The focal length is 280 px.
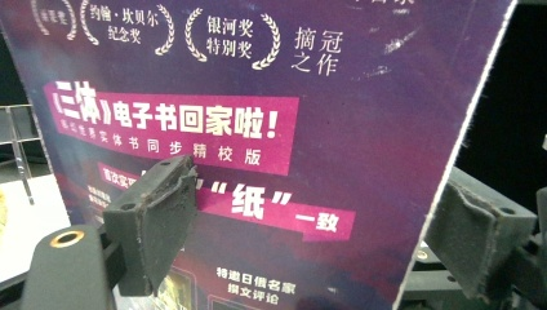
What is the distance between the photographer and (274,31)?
0.081m

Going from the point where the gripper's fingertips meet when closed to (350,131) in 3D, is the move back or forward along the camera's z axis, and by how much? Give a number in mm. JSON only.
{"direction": "back", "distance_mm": 27}

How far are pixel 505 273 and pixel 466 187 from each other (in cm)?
2.1

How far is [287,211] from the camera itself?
101mm

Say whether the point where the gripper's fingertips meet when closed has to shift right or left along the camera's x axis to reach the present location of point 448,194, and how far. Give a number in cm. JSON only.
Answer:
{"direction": "right", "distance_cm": 3.8}

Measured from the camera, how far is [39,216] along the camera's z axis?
324 mm

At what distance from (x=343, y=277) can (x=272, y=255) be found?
1.09 inches

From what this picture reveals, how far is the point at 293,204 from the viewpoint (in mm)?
99

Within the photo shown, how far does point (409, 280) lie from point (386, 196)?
0.056 meters

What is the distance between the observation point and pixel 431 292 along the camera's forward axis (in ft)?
0.391

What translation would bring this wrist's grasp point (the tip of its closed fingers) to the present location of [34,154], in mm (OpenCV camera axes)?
(-1261, -15, 1335)

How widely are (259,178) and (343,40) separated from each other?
52 mm

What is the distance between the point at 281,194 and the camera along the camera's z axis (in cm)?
9.9

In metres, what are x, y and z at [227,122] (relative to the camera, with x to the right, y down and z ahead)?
(-0.016, -0.011, 0.095)

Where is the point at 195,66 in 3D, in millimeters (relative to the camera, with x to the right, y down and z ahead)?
(-26, -29, 91)

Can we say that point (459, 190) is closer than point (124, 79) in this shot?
Yes

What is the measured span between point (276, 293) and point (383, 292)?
0.041 metres

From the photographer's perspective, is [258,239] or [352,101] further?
[258,239]

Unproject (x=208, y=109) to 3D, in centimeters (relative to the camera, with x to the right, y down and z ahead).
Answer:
(-2.2, -1.6, 9.5)

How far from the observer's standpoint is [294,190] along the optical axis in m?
0.098

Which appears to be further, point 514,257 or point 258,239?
point 258,239

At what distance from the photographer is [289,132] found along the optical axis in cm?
9.1

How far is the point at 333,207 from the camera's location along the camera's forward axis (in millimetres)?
97

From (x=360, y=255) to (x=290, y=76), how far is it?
6.7cm

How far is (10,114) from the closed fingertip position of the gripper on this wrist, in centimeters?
33.6
